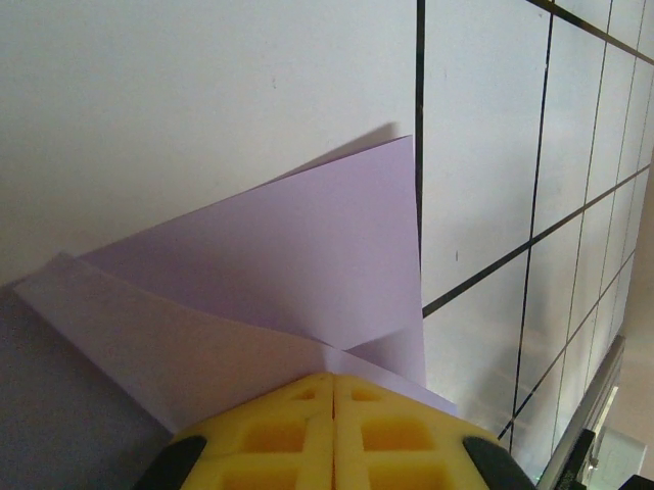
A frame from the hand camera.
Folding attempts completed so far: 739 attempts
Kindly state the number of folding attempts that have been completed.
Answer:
739 attempts
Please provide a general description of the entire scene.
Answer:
A yellow gripper with black parts on its sides is positioned at a light purple sheet that appears folded or overlapped. The sheet lies on white tiles separated by dark lines, with a dark grey area at the lower left. Some indistinct objects are visible at the right edge of the view.
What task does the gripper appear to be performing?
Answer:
Possibly folding or handling a sheet
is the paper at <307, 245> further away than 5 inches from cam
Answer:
No
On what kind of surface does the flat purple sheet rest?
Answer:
On a white tiled surface
